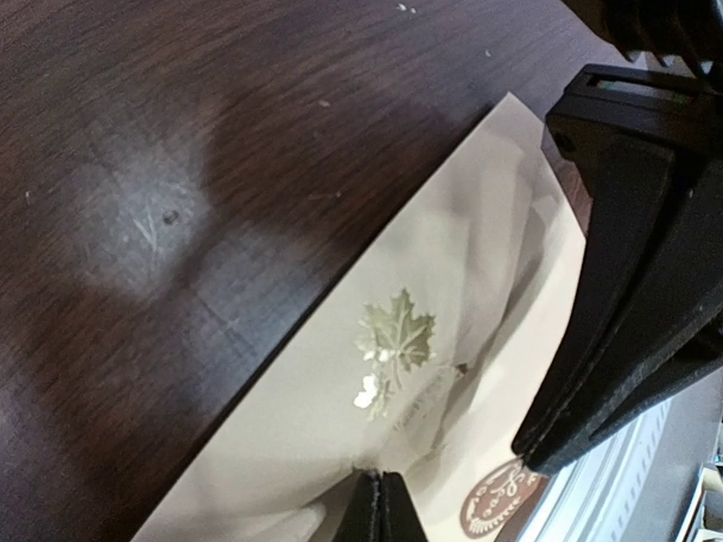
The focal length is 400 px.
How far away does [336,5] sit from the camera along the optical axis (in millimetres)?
104

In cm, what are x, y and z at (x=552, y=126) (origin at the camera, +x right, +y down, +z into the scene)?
(5.4, -4.2, 10.1)

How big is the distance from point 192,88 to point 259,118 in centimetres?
1.8

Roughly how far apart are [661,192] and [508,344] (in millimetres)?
77

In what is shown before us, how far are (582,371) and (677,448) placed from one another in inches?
13.12

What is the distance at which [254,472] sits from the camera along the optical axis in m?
0.080

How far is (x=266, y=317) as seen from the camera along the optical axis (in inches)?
3.40

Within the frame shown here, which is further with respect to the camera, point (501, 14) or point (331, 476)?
point (501, 14)

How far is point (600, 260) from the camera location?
2.92 inches

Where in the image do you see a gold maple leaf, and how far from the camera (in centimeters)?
(397, 336), 10.4 centimeters

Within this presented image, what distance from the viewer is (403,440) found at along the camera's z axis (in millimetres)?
102

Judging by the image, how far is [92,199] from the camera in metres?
0.068

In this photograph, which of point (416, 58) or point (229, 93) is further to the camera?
point (416, 58)

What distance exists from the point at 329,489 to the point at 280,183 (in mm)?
76

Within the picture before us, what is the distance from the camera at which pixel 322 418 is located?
0.090 m

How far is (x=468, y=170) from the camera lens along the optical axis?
12.5 cm

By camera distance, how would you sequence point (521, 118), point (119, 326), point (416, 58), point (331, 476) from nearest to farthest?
1. point (119, 326)
2. point (331, 476)
3. point (416, 58)
4. point (521, 118)

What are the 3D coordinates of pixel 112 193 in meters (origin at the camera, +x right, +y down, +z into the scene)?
(-0.051, -0.016, 0.070)
